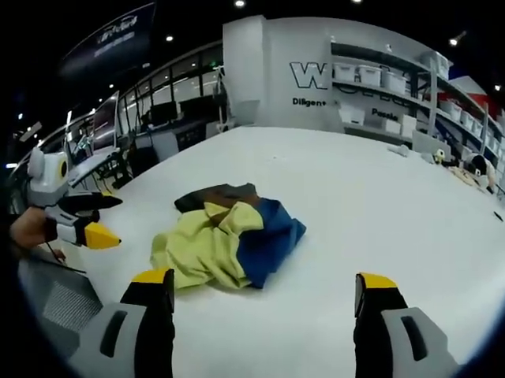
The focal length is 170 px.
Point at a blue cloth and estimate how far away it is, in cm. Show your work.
Location: (263, 248)
Edges: (248, 231), (285, 257)
Size in pixels = √((285 - 248)² + (257 - 231)²) = 45 px
True size ≈ 5.4 cm
Depth = focal length · true size / size in pixels = 170 · 5.4 / 45 = 20.4 cm
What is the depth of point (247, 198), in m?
0.28
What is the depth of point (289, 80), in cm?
213.3
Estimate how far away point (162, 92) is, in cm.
329.4
